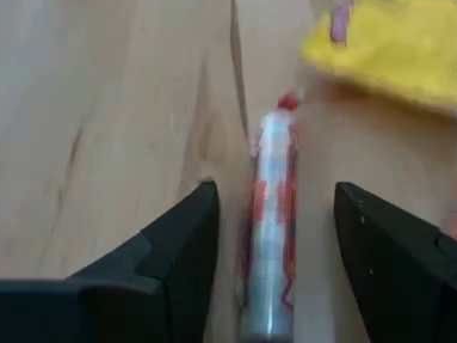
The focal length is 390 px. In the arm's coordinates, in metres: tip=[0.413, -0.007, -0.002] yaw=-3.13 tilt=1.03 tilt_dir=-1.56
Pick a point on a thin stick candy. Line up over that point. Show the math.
Thin stick candy: pixel (267, 216)
Spot straight below the gripper: (278, 198)
Error right in the picture ≈ -0.003 m
Error up in the picture ≈ -0.010 m
Picture right, in the arm's axes = (cos(yaw), sin(yaw)) = (cos(-3.13), sin(-3.13)) = (-1.000, -0.012)
Picture up, in the arm's axes = (-sin(yaw), cos(yaw)) = (0.012, -1.000)
Move = error right × picture right + error up × picture up = -0.003 × (-1.000, -0.012) + (-0.010) × (0.012, -1.000) = (0.003, 0.010) m
New position = tip + move = (0.413, -0.007) + (0.003, 0.010) = (0.416, 0.003) m
Distance to move = √(0.003² + 0.010²) = 0.010 m
Lined up before the move (within 0.02 m)? 0.010 < 0.02, so yes
